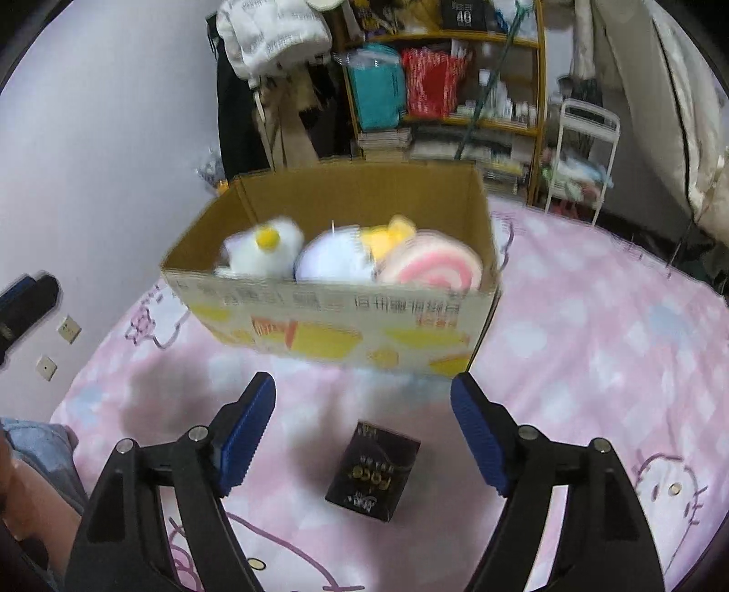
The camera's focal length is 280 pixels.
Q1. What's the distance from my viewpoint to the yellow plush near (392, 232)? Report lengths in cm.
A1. It's about 24.0 cm away.

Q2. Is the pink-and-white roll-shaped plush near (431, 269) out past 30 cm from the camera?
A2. no

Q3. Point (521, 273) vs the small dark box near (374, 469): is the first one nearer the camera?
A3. no

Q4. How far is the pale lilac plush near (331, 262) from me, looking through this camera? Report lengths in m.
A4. The depth is 0.173 m.

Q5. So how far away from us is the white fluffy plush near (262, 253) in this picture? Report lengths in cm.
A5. 18.1 cm, roughly.

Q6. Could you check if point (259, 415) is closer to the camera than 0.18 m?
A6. yes

